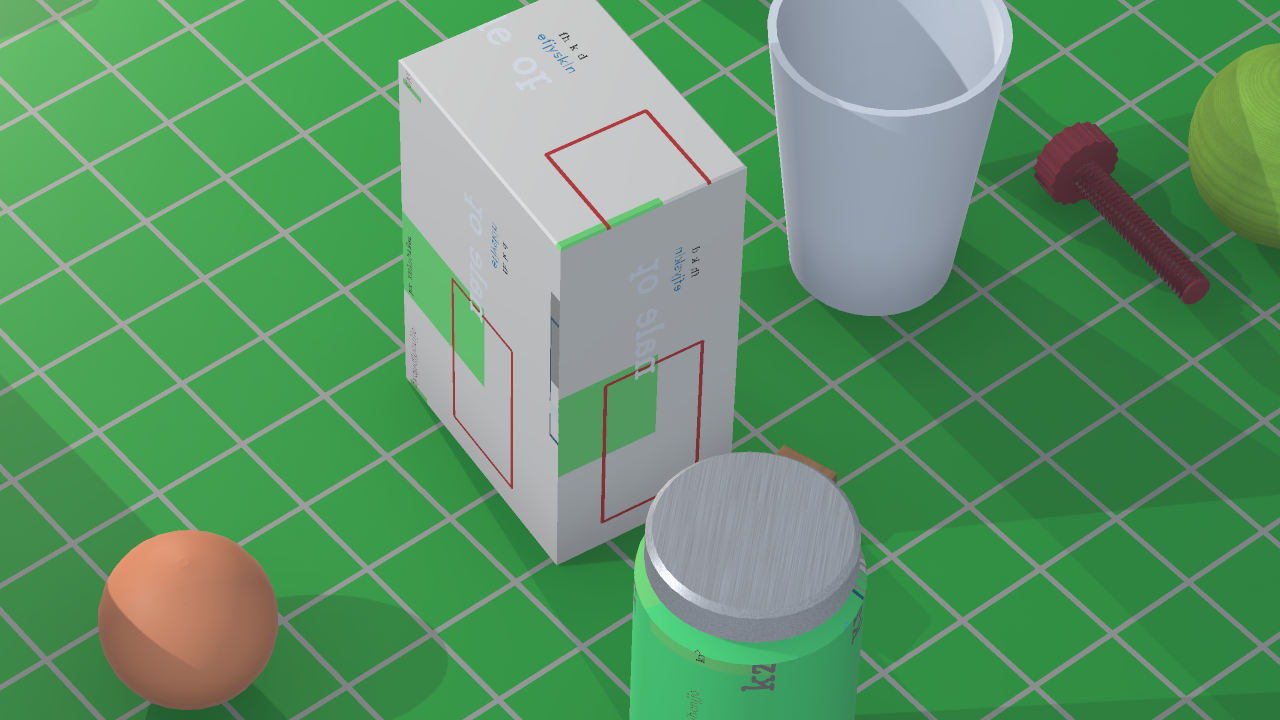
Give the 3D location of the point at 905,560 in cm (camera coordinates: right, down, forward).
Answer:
(8.7, 6.6, 153.1)

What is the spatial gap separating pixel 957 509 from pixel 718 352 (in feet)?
0.353

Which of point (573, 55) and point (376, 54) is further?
point (376, 54)

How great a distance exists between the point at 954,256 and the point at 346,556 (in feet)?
0.794

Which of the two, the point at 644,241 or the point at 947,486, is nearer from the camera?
the point at 644,241

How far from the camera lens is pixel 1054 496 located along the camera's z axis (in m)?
1.551

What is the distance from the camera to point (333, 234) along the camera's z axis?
1.623 m

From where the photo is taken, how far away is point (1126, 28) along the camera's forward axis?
170.0 centimetres

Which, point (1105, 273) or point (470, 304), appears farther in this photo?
point (1105, 273)

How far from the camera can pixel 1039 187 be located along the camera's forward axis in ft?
5.399

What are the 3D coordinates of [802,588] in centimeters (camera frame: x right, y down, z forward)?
(4.7, 6.6, 134.6)

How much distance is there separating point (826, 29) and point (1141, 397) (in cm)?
16.4

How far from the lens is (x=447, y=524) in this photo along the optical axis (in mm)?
1537

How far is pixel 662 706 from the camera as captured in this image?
1.385 meters

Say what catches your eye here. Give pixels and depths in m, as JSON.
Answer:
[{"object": "box", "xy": [568, 266], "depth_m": 1.421}, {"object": "ball", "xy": [188, 619], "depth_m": 1.444}]

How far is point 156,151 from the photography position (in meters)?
1.648

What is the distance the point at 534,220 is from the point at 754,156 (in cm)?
24.4

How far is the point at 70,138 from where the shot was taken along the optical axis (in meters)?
1.652
